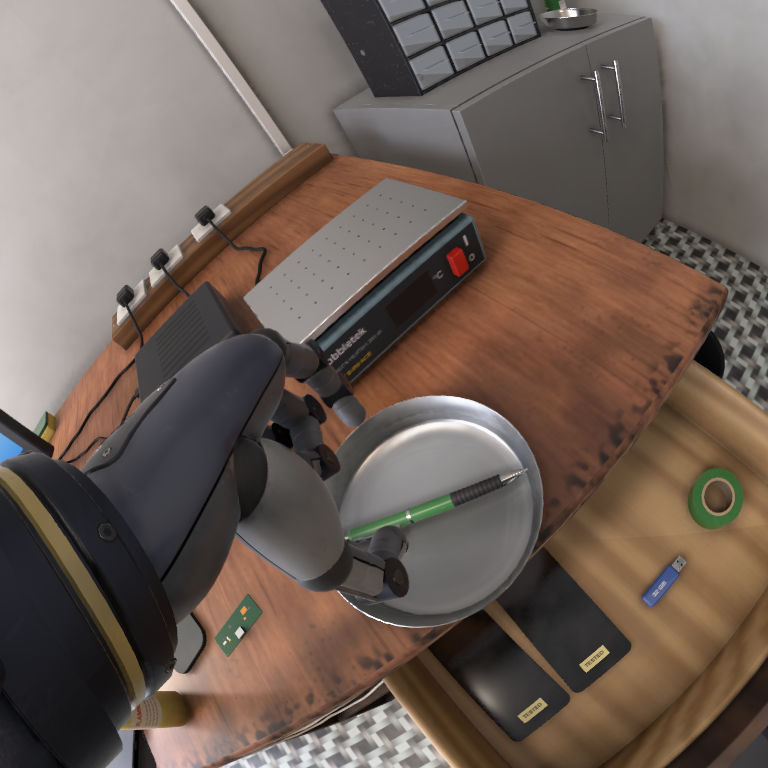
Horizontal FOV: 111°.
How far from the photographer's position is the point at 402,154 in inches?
28.16

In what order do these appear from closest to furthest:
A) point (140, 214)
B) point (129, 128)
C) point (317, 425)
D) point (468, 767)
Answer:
point (317, 425), point (468, 767), point (129, 128), point (140, 214)

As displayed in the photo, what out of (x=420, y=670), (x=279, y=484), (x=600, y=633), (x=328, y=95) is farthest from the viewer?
(x=328, y=95)

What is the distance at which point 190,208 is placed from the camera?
726 millimetres

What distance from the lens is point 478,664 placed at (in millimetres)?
328

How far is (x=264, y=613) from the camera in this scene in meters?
0.274

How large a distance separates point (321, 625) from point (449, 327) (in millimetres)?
267

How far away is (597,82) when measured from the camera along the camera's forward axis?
53.6 centimetres

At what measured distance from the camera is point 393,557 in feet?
0.485

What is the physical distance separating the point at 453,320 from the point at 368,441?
134 mm

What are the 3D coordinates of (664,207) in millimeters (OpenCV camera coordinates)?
(1055, -664, 1128)

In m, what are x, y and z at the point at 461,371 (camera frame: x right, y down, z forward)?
(0.063, -0.010, 0.317)

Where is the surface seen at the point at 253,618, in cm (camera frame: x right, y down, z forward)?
(-10.7, 19.2, 27.4)

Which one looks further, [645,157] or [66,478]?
[645,157]

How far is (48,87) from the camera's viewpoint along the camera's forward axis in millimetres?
398

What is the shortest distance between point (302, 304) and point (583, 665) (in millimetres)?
432

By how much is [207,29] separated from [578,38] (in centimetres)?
76.0

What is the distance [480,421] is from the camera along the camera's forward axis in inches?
10.76

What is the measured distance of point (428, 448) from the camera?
0.293 metres

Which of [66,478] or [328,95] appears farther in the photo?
[328,95]

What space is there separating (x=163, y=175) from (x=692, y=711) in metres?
1.109

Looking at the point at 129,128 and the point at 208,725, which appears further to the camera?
the point at 129,128

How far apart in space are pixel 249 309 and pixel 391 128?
468 millimetres
